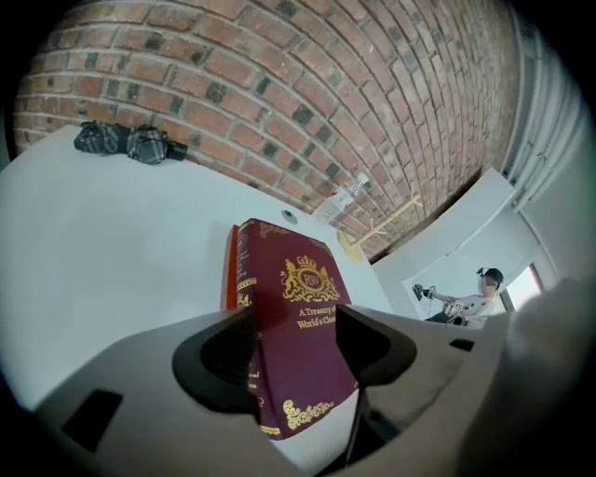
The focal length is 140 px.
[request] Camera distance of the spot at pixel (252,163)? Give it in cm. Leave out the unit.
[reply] 33.6
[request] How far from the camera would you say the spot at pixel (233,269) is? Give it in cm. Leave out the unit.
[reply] 16.2
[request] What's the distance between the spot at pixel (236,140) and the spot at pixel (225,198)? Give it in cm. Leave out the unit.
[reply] 14.7
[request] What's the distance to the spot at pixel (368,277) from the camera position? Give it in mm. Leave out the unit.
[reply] 527
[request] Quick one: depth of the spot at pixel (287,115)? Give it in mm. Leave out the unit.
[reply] 261
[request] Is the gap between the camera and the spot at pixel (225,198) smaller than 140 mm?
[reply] No.
